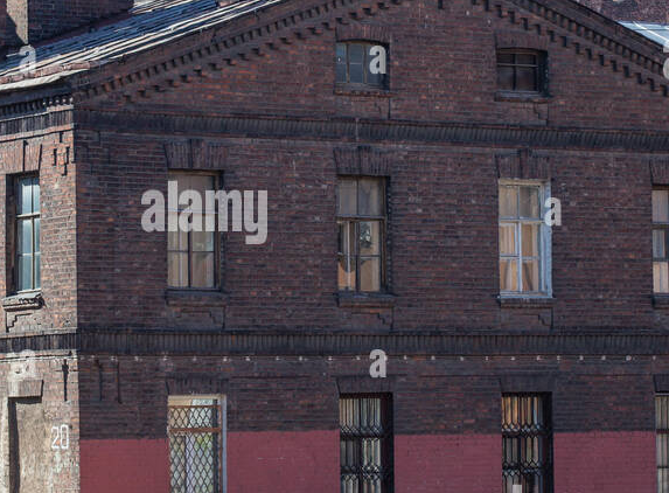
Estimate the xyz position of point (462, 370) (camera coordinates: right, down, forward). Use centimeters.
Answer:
(197, 191, 3478)

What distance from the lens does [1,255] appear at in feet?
109

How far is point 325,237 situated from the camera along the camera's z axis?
1330 inches

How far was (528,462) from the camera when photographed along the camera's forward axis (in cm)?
3549

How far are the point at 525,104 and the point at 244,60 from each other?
5039 mm

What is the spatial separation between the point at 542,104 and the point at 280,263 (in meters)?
5.38

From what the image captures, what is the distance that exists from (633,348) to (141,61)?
9.65 metres

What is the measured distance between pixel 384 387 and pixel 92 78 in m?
6.59

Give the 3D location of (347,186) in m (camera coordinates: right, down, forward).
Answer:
(0.19, -0.91, 34.23)

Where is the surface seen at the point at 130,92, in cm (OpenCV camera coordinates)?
(-291, -219, 3203)

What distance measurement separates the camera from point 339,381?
33668mm

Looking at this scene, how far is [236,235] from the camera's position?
33.0m

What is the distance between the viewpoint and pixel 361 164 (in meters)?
34.1

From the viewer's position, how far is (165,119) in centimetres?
3237

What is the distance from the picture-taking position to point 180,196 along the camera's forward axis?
3271 cm

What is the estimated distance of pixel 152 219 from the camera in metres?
32.3

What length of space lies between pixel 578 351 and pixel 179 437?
23.1ft

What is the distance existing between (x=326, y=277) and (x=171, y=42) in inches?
170
